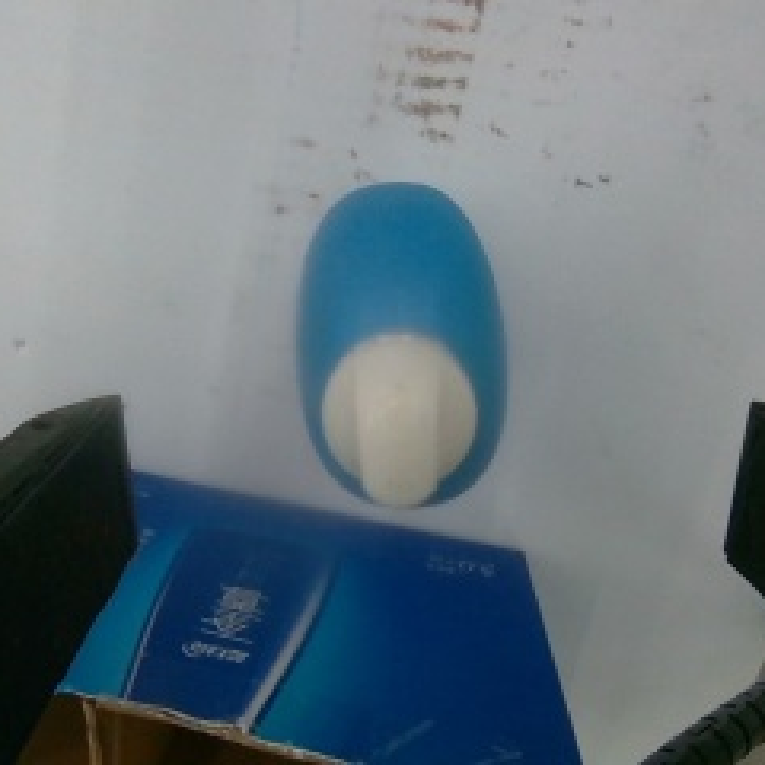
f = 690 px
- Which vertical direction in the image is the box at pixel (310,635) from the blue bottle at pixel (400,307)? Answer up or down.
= down
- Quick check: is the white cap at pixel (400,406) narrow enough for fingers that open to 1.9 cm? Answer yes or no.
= no
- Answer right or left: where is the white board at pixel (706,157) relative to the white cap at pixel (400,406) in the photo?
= right
